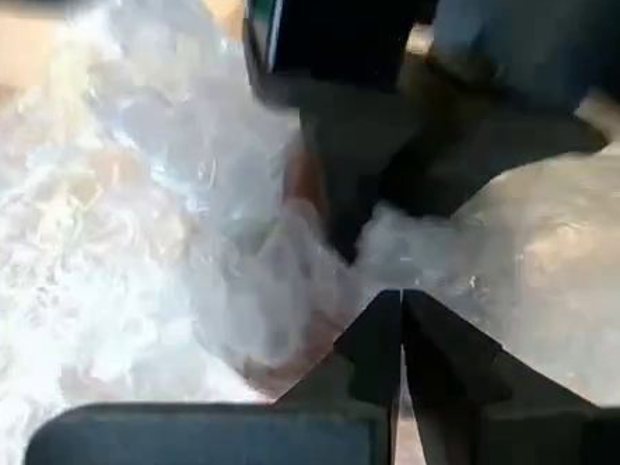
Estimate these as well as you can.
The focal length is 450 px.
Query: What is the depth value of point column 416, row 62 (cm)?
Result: 9.3 centimetres.
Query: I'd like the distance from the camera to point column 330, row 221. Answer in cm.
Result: 12.5 centimetres.
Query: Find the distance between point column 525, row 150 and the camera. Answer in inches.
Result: 3.8 inches.
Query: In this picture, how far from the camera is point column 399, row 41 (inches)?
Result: 3.3 inches.
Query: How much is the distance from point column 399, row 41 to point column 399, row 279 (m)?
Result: 0.068 metres.
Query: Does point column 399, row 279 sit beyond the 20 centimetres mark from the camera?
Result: No.
